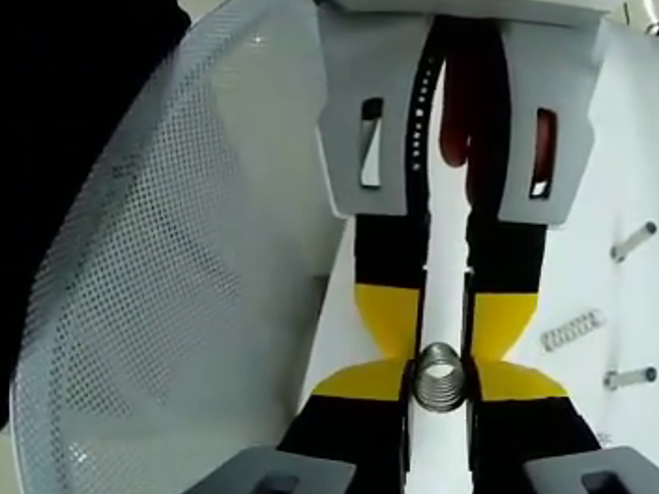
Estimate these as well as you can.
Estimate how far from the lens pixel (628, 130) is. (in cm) 31.8cm or so.
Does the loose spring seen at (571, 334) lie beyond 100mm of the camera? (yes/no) yes
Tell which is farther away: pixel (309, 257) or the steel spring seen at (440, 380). Farther: pixel (309, 257)
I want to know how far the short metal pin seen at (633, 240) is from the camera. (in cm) The short metal pin seen at (633, 240) sits about 24.1cm away.
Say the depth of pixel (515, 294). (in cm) That's 11.1cm.
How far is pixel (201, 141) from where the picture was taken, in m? It's about 0.255m away.
